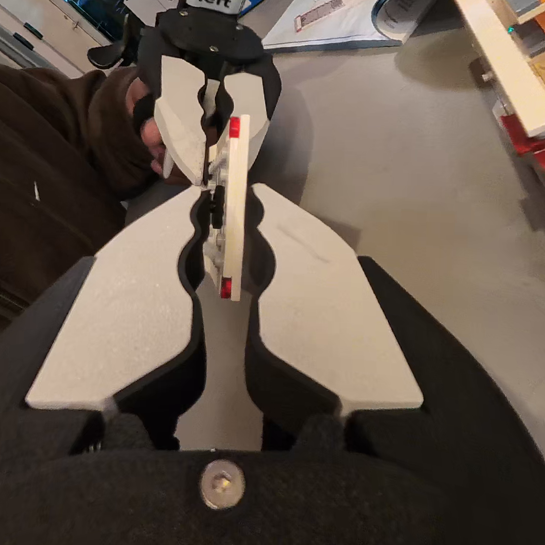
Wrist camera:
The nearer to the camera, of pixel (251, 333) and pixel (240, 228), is pixel (251, 333).
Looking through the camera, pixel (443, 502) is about 0.055 meters away.
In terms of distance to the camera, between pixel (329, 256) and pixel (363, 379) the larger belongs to pixel (329, 256).
